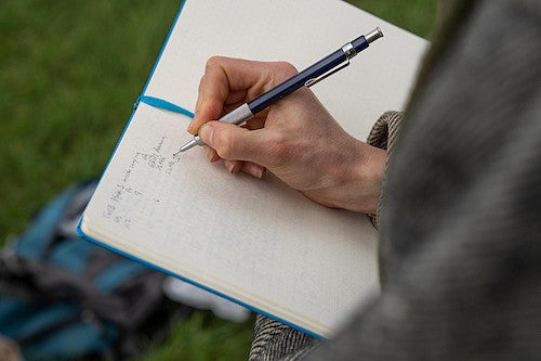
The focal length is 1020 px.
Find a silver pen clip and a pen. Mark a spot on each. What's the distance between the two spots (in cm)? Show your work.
Silver pen clip: at (338, 67), depth ≈ 57.5 cm
Pen: at (295, 81), depth ≈ 56.1 cm
Gap in the image plane ≈ 2.6 cm
Depth gap = 57.5 − 56.1 = 1.4 cm
Distance = √(gap in the image plane² + depth gap²) = √(2.6² + 1.4²) = 3.0 cm
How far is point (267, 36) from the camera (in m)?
0.64
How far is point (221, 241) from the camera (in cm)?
52.9
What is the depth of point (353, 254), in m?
0.56
